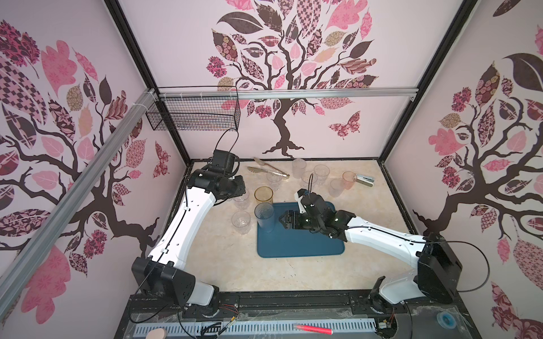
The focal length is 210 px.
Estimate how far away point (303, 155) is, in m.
1.260
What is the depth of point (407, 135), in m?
1.081
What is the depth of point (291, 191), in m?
1.093
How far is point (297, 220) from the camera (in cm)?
72.1
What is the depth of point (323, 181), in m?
1.094
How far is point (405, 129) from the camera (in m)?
1.074
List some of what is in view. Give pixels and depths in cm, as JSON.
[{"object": "grey blue plastic cup", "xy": [264, 212], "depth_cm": 91.0}, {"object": "clear glass back tall", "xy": [299, 165], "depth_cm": 111.9}, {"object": "amber yellow tall glass", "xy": [262, 193], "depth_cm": 91.9}, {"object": "black wire mesh basket", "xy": [217, 113], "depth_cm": 81.1}, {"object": "metal serving tongs", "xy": [256, 170], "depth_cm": 116.9}, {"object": "clear glass", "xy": [275, 180], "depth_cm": 112.0}]
